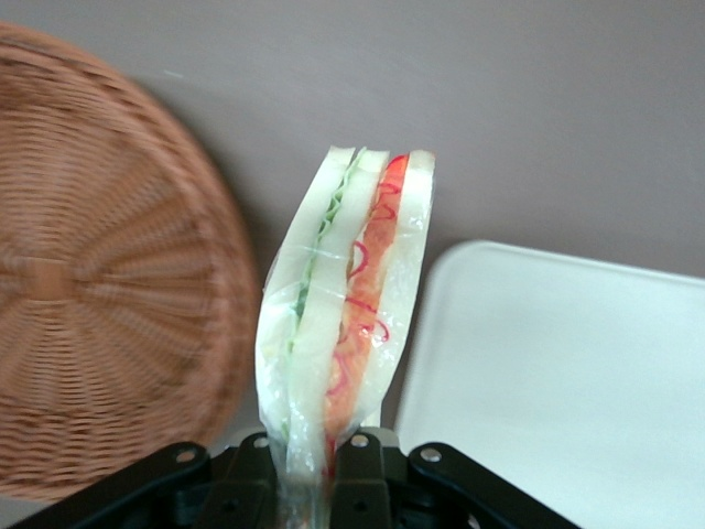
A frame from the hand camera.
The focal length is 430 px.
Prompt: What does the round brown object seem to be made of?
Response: Woven wicker

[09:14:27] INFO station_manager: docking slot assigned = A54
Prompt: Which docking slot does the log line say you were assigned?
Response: The log line says the assigned docking slot is A54.

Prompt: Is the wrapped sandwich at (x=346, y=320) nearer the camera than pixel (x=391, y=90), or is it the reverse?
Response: the wrapped sandwich at (x=346, y=320)

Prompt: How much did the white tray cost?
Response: I can't tell what the tray cost from a photo.

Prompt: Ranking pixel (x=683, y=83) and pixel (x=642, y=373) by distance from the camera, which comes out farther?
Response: pixel (x=642, y=373)

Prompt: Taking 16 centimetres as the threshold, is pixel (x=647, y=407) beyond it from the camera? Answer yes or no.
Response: yes

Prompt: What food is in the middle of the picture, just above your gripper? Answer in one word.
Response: Sandwich

